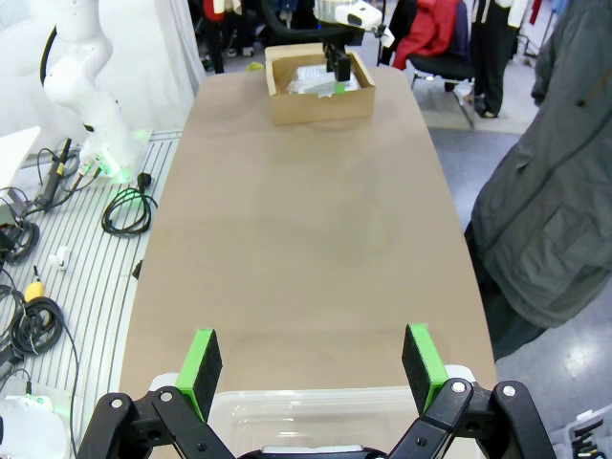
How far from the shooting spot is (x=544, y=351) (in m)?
1.299

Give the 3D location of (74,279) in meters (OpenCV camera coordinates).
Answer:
(-0.584, 0.106, 0.735)

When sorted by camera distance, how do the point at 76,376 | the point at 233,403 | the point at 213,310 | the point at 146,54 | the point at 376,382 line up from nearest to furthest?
the point at 233,403 < the point at 376,382 < the point at 213,310 < the point at 76,376 < the point at 146,54

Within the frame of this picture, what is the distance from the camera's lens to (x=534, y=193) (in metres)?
0.555

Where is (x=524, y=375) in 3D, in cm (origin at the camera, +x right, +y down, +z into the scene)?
(96.6, 61.2, 125.1)

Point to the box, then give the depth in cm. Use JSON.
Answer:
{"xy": [317, 96], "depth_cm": 74.7}

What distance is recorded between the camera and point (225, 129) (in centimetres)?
80.0

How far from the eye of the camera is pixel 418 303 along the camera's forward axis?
53.6cm

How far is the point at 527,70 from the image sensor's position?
109.25 inches

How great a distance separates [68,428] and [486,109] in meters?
2.834

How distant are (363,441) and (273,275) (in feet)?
0.979

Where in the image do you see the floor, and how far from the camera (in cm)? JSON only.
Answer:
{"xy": [57, 287], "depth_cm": 72.2}

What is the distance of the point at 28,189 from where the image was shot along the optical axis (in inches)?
37.96

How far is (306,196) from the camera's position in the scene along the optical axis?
0.669 meters

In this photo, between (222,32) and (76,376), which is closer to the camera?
(76,376)

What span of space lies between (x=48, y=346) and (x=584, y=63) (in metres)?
1.193

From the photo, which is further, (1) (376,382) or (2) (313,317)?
(2) (313,317)

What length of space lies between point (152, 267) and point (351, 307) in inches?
14.18

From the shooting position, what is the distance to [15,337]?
605 mm
